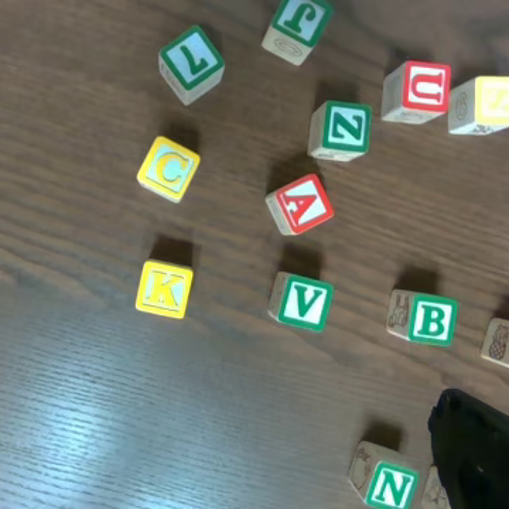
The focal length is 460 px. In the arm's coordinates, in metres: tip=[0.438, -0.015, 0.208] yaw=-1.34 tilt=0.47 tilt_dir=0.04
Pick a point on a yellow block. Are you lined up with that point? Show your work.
Yellow block: pixel (166, 282)
Where the gripper would land: (174, 311)
Error right in the image ≈ -0.006 m
Error up in the image ≈ 0.018 m
Image right, in the arm's axes = (cos(yaw), sin(yaw)) = (cos(-1.34), sin(-1.34)) = (0.229, -0.973)
Image up, in the arm's axes = (-sin(yaw), cos(yaw)) = (0.973, 0.229)
Move = error right × image right + error up × image up = -0.006 × (0.229, -0.973) + 0.018 × (0.973, 0.229) = (0.016, 0.010) m
Target = tip + move = (0.438, -0.015) + (0.016, 0.010) = (0.454, -0.005) m
Distance to move = √(0.016² + 0.010²) = 0.019 m
Lined up (within 0.02 m)? 0.019 < 0.02, so yes
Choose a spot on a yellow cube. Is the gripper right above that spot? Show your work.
Yellow cube: pixel (166, 174)
Where the gripper would land: (174, 311)
Error right in the image ≈ -0.006 m
Error up in the image ≈ 0.083 m
Image right, in the arm's axes = (cos(yaw), sin(yaw)) = (cos(-1.34), sin(-1.34)) = (0.229, -0.973)
Image up, in the arm's axes = (-sin(yaw), cos(yaw)) = (0.973, 0.229)
Move = error right × image right + error up × image up = -0.006 × (0.229, -0.973) + 0.083 × (0.973, 0.229) = (0.079, 0.025) m
Target = tip + move = (0.438, -0.015) + (0.079, 0.025) = (0.517, 0.010) m
Distance to move = √(0.079² + 0.025²) = 0.083 m
Lined up (within 0.02 m)? 0.083 ≥ 0.02, so no
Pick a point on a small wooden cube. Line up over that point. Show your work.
Small wooden cube: pixel (301, 294)
Where the gripper would land: (174, 311)
Error right in the image ≈ 0.077 m
Error up in the image ≈ 0.011 m
Image right, in the arm's axes = (cos(yaw), sin(yaw)) = (cos(-1.34), sin(-1.34)) = (0.229, -0.973)
Image up, in the arm's axes = (-sin(yaw), cos(yaw)) = (0.973, 0.229)
Move = error right × image right + error up × image up = 0.077 × (0.229, -0.973) + 0.011 × (0.973, 0.229) = (0.028, -0.072) m
Target = tip + move = (0.438, -0.015) + (0.028, -0.072) = (0.466, -0.087) m
Distance to move = √(0.028² + (-0.072)²) = 0.077 m
Lined up before the move (within 0.02 m)? 0.077 ≥ 0.02, so no
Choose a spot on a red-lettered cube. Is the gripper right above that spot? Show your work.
Red-lettered cube: pixel (301, 209)
Where the gripper would land: (174, 311)
Error right in the image ≈ 0.076 m
Error up in the image ≈ 0.062 m
Image right, in the arm's axes = (cos(yaw), sin(yaw)) = (cos(-1.34), sin(-1.34)) = (0.229, -0.973)
Image up, in the arm's axes = (-sin(yaw), cos(yaw)) = (0.973, 0.229)
Move = error right × image right + error up × image up = 0.076 × (0.229, -0.973) + 0.062 × (0.973, 0.229) = (0.078, -0.060) m
Target = tip + move = (0.438, -0.015) + (0.078, -0.060) = (0.516, -0.075) m
Distance to move = √(0.078² + (-0.060)²) = 0.098 m
Lined up (within 0.02 m)? 0.098 ≥ 0.02, so no
